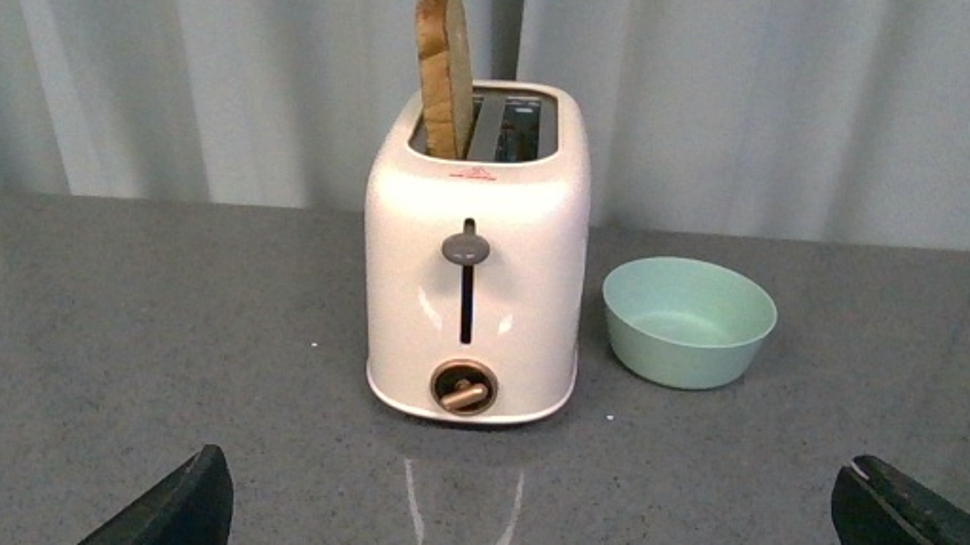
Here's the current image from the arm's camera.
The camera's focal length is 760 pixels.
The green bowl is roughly 4.6 inches across.
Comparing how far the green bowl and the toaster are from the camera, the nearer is the toaster.
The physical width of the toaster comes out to 4.8 inches.
